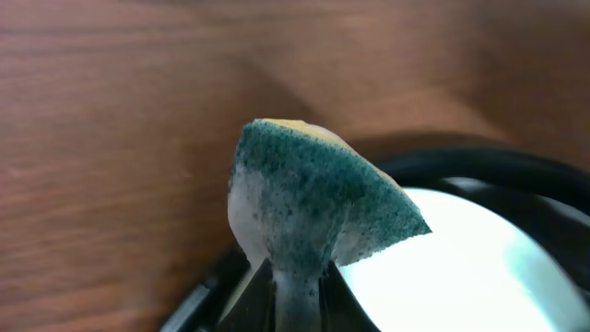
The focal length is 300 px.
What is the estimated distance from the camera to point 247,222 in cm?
9.5

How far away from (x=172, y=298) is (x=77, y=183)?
0.075 m

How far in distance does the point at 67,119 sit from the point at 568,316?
0.280 m

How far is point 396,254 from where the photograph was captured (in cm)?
15.9

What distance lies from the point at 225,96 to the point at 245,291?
12.6 cm

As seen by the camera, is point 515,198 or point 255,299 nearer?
point 255,299

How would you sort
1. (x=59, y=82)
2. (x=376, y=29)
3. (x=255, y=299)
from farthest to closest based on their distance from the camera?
(x=376, y=29)
(x=59, y=82)
(x=255, y=299)

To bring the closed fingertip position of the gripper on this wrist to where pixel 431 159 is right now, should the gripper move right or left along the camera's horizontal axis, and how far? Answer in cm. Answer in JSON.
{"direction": "right", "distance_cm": 7.7}

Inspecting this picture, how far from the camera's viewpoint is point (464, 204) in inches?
6.54

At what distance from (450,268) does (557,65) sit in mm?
167

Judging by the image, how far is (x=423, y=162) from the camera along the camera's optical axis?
16.7 centimetres

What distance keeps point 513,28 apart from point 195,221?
0.814ft

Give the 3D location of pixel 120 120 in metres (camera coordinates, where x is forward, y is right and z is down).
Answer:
(0.159, -0.095, -0.025)

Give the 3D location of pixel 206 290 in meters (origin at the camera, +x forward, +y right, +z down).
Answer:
(0.139, -0.042, 0.058)

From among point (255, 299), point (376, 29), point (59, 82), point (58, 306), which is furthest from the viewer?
point (376, 29)

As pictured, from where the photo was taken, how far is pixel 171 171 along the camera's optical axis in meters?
0.157

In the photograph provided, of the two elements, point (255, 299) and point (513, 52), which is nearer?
point (255, 299)

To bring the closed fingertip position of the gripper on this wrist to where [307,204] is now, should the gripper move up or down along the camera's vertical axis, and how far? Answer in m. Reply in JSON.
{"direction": "up", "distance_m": 0.023}

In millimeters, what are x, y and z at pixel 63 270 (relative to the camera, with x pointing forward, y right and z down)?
(141, -111, 50)

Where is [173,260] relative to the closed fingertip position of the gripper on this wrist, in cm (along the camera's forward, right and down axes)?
(5.3, -6.0, 1.3)

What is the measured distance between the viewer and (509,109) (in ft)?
0.639

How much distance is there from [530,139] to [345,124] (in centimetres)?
12.4

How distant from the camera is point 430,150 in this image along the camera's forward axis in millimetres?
173

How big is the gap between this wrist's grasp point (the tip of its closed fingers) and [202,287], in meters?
0.067

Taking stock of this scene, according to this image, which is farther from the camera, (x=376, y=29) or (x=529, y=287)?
(x=376, y=29)

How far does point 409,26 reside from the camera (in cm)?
19.8

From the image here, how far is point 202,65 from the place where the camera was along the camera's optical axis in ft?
0.564
